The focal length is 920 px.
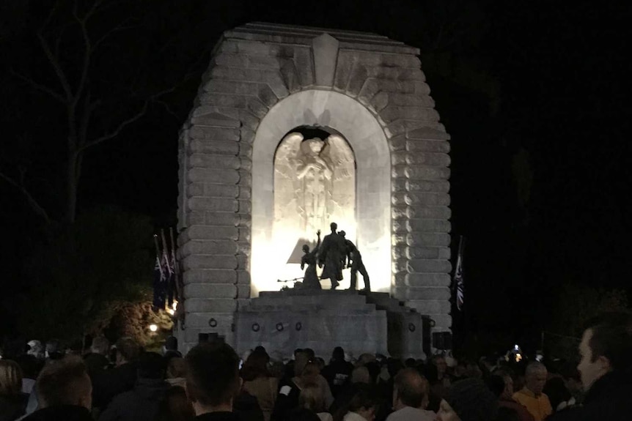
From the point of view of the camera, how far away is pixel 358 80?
85.9 feet

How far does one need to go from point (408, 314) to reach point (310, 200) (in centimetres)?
493

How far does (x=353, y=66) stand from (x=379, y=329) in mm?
8073

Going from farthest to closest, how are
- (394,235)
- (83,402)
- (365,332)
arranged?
1. (394,235)
2. (365,332)
3. (83,402)

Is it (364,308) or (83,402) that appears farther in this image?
(364,308)

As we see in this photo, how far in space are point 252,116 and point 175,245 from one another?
1289 cm

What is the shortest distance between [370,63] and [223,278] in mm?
7493

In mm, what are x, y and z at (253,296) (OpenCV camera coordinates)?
(-1710, 2340, 25172)

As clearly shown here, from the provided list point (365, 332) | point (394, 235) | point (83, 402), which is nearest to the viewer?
point (83, 402)

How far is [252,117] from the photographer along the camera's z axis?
25172mm

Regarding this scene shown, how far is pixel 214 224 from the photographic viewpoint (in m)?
24.5

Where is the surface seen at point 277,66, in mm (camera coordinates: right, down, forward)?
(-1066, -3999, 25547)

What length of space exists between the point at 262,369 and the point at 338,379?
102 inches

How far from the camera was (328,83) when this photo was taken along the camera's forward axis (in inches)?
1019

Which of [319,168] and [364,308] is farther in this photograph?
[319,168]

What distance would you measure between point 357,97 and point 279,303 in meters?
6.69

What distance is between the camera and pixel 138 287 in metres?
35.5

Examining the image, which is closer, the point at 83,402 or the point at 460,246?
the point at 83,402

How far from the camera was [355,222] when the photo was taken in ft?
89.1

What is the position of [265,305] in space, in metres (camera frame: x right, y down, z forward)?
(-1.30, 2.42, 23.45)

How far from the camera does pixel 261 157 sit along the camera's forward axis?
85.0 feet

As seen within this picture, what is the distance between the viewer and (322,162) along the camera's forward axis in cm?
2708

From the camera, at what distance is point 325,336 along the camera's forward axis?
22.0 meters
